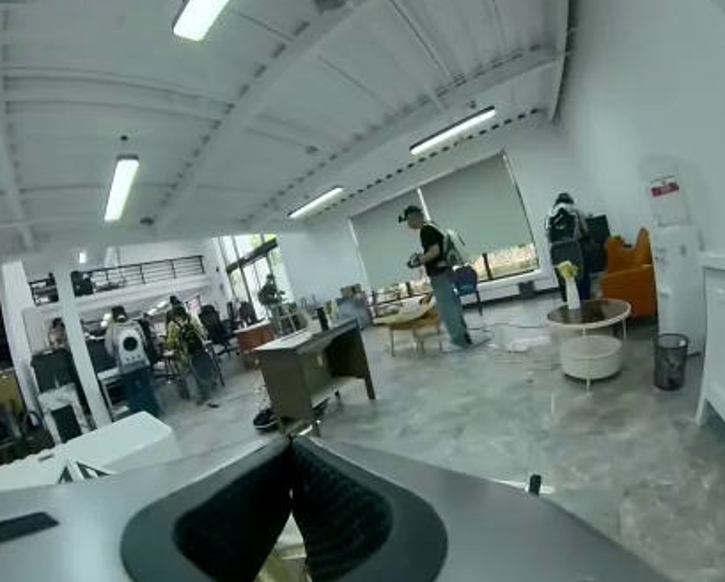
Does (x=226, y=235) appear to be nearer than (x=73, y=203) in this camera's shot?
No

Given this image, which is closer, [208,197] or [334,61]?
[334,61]

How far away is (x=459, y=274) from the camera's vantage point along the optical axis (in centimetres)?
460.3

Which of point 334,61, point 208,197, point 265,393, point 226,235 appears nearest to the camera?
point 334,61

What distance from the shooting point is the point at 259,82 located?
177.8cm

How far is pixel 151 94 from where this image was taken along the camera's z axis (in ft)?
4.563

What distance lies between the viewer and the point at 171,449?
969mm

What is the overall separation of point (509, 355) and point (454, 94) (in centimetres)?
289.1

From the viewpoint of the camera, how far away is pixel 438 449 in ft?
4.703

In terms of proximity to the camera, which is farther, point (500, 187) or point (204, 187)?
point (500, 187)

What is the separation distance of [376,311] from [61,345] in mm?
5473

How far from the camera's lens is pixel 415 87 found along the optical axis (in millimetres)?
2666

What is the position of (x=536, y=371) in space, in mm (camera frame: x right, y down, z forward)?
(1410, 611, 2007)

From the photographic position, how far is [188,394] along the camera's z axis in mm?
3176

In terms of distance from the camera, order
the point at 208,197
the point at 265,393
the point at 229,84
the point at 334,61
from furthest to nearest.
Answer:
the point at 208,197 > the point at 265,393 > the point at 334,61 > the point at 229,84

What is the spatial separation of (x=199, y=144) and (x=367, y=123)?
6.621 ft

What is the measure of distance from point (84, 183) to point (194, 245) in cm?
254.8

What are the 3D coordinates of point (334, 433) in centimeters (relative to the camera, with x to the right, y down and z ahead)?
(-17.8, 107.1, 185.5)

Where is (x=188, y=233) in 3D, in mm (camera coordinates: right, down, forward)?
(-2694, -967, 3614)

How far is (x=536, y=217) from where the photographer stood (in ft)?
13.763

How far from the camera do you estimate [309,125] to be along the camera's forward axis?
2.759 metres

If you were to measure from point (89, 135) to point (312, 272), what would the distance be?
4.205 meters

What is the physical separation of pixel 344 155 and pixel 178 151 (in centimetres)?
226.0
